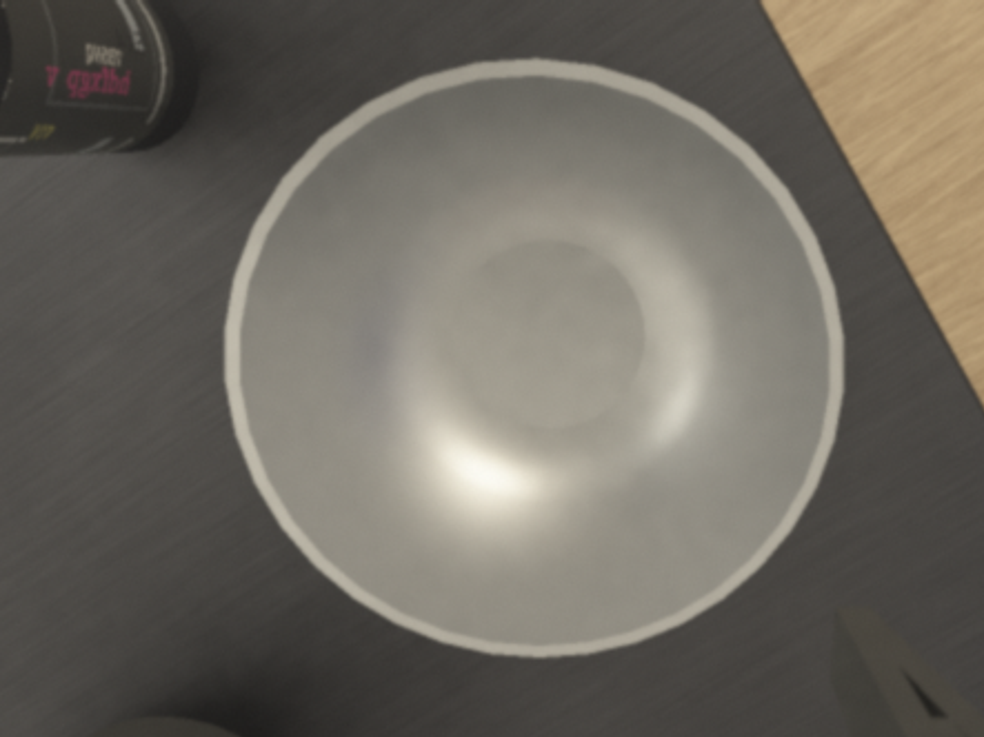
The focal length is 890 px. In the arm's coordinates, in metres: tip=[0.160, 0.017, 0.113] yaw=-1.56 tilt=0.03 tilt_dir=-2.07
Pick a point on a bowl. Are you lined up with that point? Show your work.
Bowl: at (534, 358)
Where the gripper would land: (510, 359)
Error right in the picture: about 0.006 m
Error up in the picture: about 0.001 m
Picture right, in the arm's axes = (cos(yaw), sin(yaw)) = (cos(-1.56), sin(-1.56)) = (0.011, -1.000)
Picture up, in the arm's axes = (-sin(yaw), cos(yaw)) = (1.000, 0.011)
Move = error right * picture right + error up * picture up = 0.006 * (0.011, -1.000) + 0.001 * (1.000, 0.011) = (0.001, -0.006) m
Goal = tip + move = (0.160, 0.017) + (0.001, -0.006) = (0.161, 0.011) m
Length of the move = sqrt(0.001^2 + (-0.006)^2) = 0.006 m
Lined up (within 0.02 m)? 0.006 < 0.02, so yes
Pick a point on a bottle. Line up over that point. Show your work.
Bottle: at (47, 76)
Where the gripper would land: (510, 359)
Error right in the picture: about -0.078 m
Error up in the picture: about 0.071 m
Picture right, in the arm's axes = (cos(yaw), sin(yaw)) = (cos(-1.56), sin(-1.56)) = (0.011, -1.000)
Picture up, in the arm's axes = (-sin(yaw), cos(yaw)) = (1.000, 0.011)
Move = error right * picture right + error up * picture up = -0.078 * (0.011, -1.000) + 0.071 * (1.000, 0.011) = (0.070, 0.079) m
Goal = tip + move = (0.160, 0.017) + (0.070, 0.079) = (0.230, 0.096) m
Length of the move = sqrt(0.070^2 + 0.079^2) = 0.106 m
Already lined up (within 0.02 m)? 0.106 >= 0.02, so no
